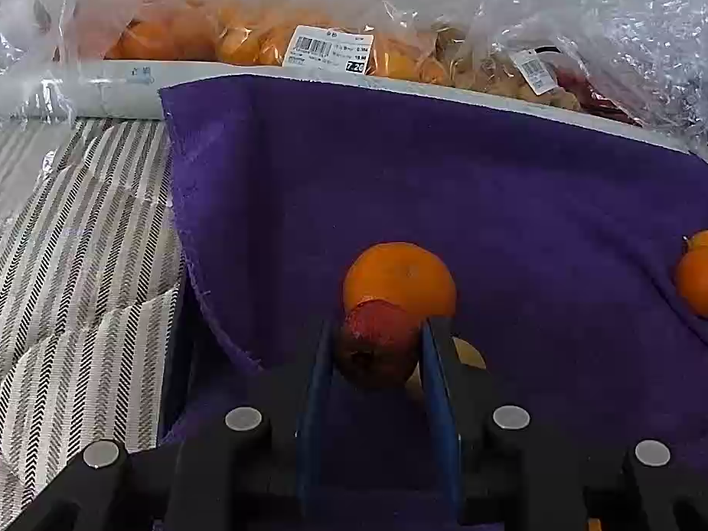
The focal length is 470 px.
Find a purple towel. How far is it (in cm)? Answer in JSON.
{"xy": [558, 228], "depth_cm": 23.7}
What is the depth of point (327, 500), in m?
0.092
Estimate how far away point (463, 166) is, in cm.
25.8
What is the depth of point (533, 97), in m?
0.319
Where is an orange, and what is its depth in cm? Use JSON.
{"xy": [401, 273], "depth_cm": 15.6}
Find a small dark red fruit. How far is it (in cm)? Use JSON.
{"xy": [380, 335], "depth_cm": 11.1}
